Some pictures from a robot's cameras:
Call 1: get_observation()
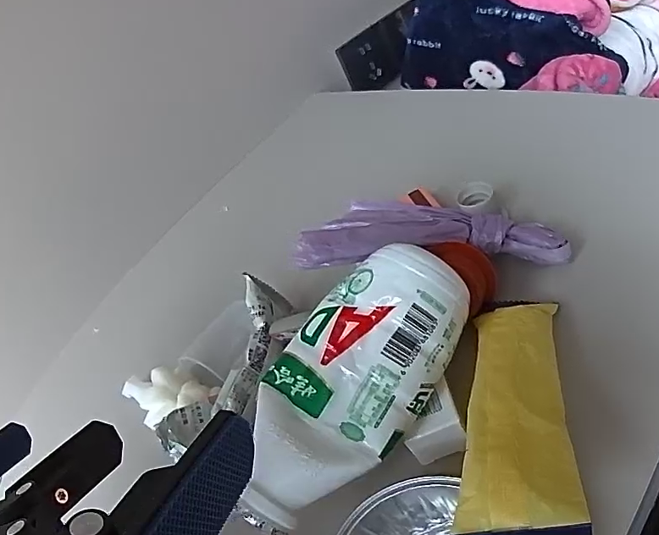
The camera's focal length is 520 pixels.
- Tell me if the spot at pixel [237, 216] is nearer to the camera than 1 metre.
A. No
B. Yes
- B
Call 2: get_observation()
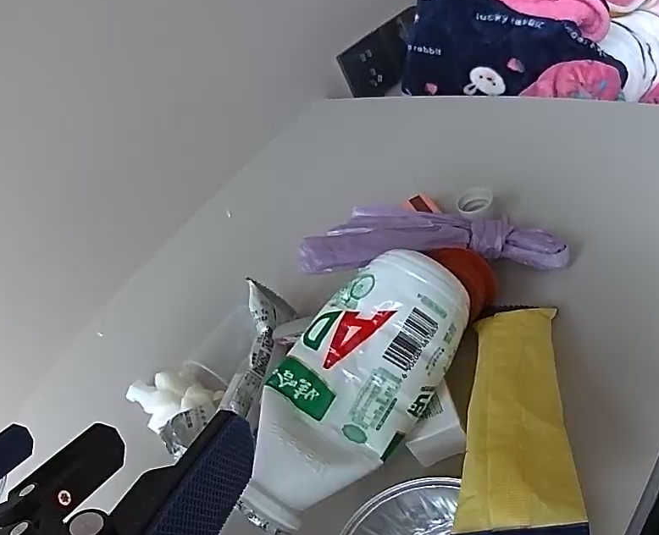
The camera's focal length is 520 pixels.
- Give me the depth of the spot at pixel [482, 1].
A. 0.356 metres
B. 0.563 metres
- B
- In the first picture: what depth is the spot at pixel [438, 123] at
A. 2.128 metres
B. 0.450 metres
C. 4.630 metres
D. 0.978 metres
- B
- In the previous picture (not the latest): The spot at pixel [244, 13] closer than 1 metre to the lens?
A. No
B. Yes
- B
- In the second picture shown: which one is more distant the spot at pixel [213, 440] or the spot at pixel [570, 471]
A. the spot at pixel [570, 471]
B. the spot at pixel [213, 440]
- A
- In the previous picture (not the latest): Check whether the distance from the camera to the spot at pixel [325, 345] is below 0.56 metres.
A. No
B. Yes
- B
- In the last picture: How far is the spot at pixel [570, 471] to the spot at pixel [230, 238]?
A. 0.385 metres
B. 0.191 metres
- A
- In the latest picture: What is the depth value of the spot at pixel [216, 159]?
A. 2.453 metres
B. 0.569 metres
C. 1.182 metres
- B
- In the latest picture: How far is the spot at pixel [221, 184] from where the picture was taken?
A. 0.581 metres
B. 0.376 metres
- A
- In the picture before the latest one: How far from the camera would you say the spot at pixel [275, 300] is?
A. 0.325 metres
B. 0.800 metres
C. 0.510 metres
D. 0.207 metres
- A
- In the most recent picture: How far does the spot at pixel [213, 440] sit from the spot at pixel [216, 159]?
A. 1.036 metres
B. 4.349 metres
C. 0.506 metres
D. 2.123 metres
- C
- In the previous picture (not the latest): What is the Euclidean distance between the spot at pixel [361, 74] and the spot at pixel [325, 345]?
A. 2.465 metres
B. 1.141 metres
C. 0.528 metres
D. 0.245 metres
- C
